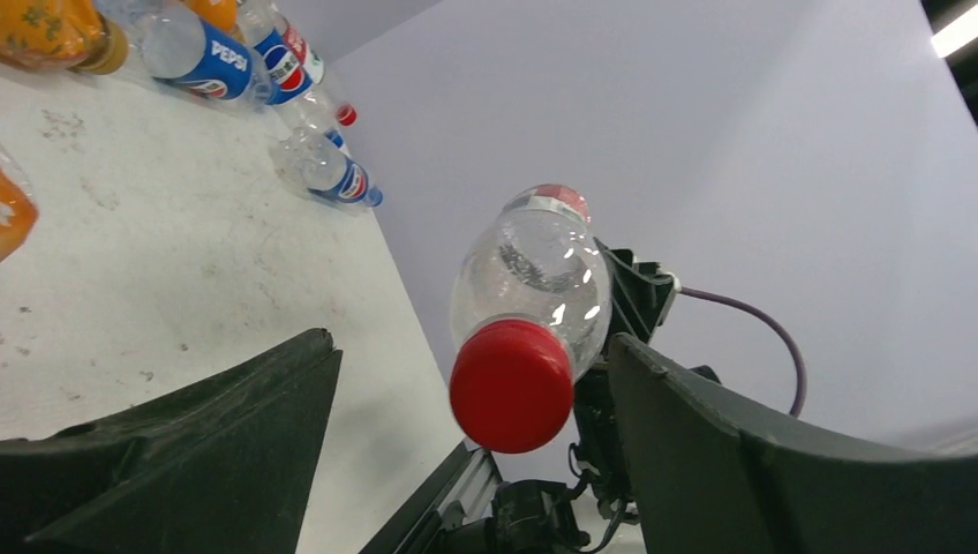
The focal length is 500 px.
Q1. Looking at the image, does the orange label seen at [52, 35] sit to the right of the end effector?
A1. No.

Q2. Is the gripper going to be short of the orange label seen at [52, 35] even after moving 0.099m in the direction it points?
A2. Yes.

